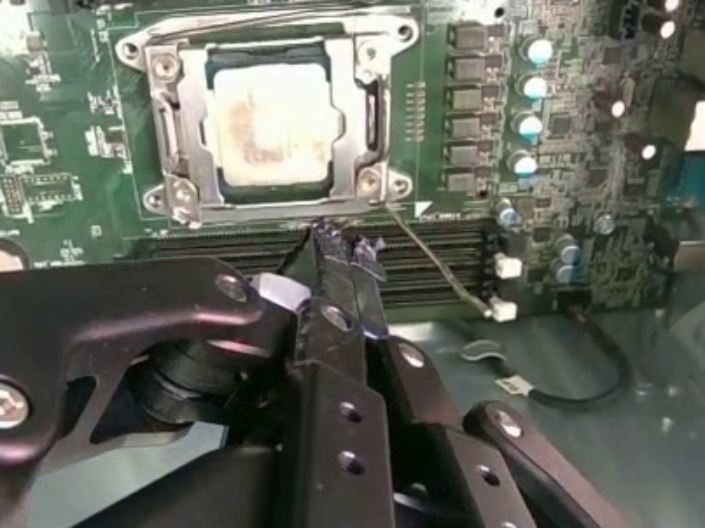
**Question:** Say the depth of the point at (x=518, y=289).
**Answer:** It's roughly 29.7 cm from the lens.

**Question:** From the camera's point of view, which is nearer: the point at (x=191, y=329) or the point at (x=579, y=201)?
**Answer:** The point at (x=191, y=329) is the nearer one.

**Question:** Ranking the point at (x=644, y=338) and the point at (x=237, y=278) by distance from the camera, which comes out farther?
**Answer:** The point at (x=644, y=338) is more distant.

**Question:** Depth to the point at (x=558, y=245), please.
**Answer:** Somewhere near 28.6 cm.

